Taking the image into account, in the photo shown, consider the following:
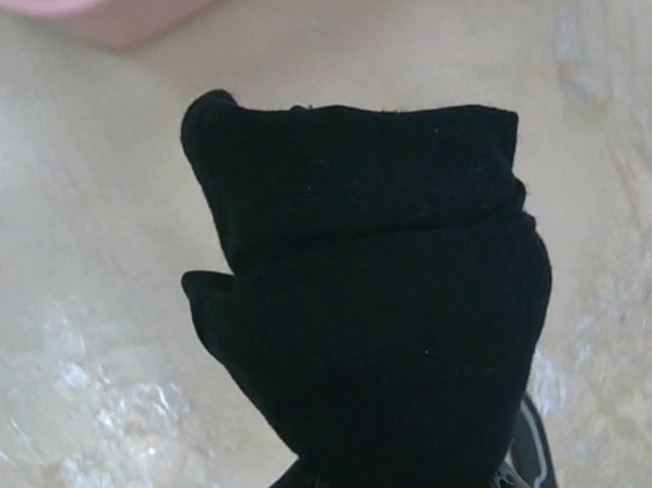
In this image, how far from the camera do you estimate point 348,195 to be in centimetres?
10.1

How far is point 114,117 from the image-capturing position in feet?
0.91

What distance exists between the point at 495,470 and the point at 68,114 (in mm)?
232

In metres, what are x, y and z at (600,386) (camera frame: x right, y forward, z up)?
(0.130, 0.291, -0.068)

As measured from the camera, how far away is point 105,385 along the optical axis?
0.918 ft

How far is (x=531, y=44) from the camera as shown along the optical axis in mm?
285

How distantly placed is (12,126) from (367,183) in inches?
8.63

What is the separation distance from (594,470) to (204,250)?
0.680 feet

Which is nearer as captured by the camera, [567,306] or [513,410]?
[513,410]

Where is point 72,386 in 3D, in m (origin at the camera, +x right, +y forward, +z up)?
(-0.103, 0.279, -0.059)

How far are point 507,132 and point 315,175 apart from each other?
0.03m

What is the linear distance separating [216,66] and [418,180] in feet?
0.65

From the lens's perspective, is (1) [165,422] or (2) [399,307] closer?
(2) [399,307]

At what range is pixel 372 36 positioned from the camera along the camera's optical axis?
0.28 meters

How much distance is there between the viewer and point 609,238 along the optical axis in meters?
0.29

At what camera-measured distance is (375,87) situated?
0.28m

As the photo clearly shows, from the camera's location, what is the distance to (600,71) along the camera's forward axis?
28.7cm

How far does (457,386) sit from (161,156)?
0.679 ft

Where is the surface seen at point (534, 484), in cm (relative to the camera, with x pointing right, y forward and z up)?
(9.5, 28.0, -11.0)

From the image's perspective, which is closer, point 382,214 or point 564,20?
point 382,214

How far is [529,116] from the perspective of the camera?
28.6 cm
